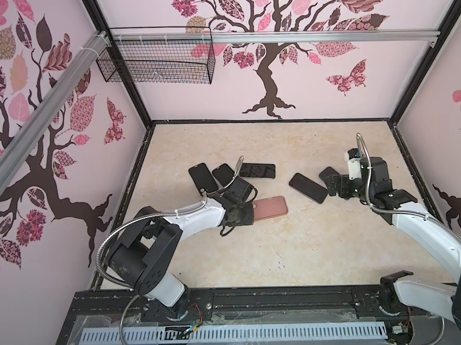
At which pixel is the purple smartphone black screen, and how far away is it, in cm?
(310, 188), 100.6 cm
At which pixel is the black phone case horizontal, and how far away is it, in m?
(270, 170), 1.060 m
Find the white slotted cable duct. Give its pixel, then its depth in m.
(85, 335), 0.710 m
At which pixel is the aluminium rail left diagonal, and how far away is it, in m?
(57, 102), 0.674 m
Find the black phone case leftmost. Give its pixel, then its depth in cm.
(204, 183), 101.9 cm
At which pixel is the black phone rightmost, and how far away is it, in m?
(328, 171), 1.053 m
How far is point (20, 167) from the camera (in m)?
0.572
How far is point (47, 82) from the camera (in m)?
0.684
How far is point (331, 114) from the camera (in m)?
1.257
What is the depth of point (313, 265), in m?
0.831
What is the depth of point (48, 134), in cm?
68.8
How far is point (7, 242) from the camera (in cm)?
57.4
